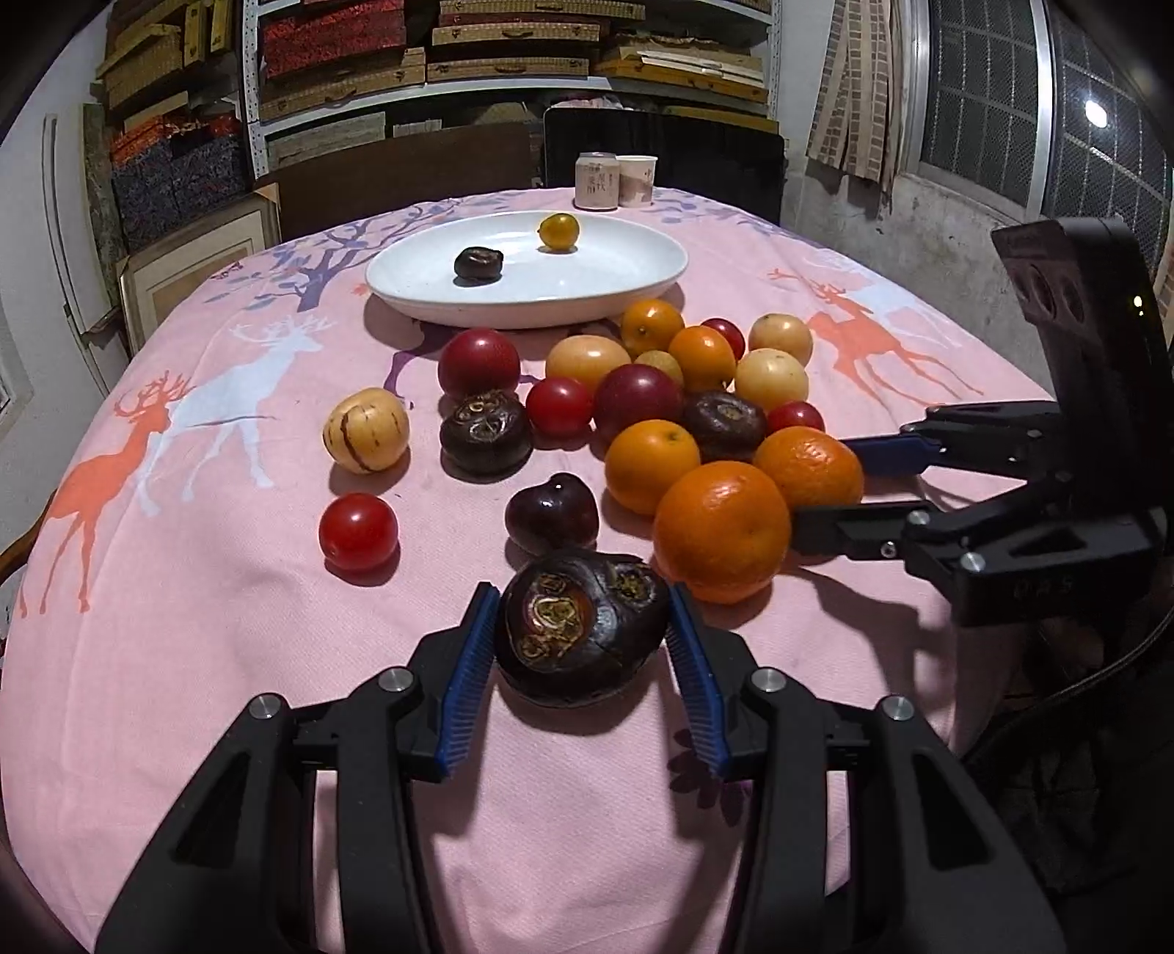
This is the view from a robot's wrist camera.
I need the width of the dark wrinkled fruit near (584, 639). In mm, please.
Roughly 42 millimetres.

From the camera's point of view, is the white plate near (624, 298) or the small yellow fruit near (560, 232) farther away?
The more distant is the small yellow fruit.

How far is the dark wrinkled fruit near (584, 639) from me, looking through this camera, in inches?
It's 3.9 inches away.

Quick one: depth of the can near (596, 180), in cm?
About 54.4 centimetres from the camera.

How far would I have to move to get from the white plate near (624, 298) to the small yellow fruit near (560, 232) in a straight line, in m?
The distance is about 0.173 metres.

